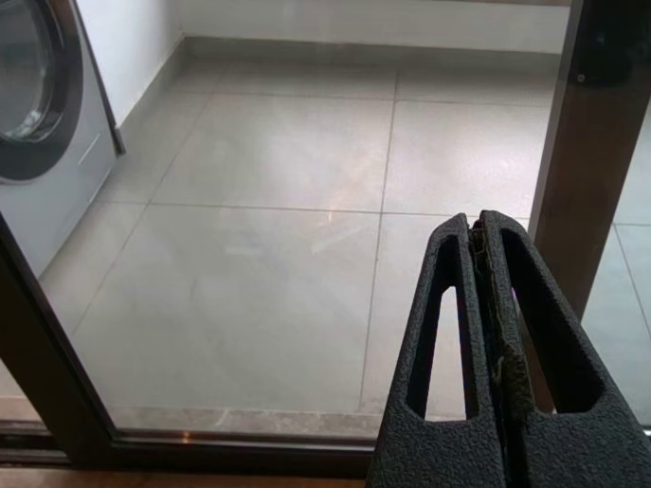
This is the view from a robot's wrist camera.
Is the separation between the spot at pixel (224, 447) and the camera under 500mm? Nope
Is the separation between the spot at pixel (636, 136) and the camera under 400mm? Nope
Is the separation between the spot at pixel (645, 242) and the camera under 1000mm? Yep
Is the separation between the spot at pixel (171, 430) and the camera under 2000mm? Yep
Is the separation between the spot at pixel (612, 10) and the camera under 900mm? Yep
Is the separation between the spot at pixel (176, 458) and the camera under 800mm? Nope
How much distance separates the camera from the spot at pixel (551, 216)? Reply in plain English. The scene depth at the spot at pixel (551, 216) is 606mm.
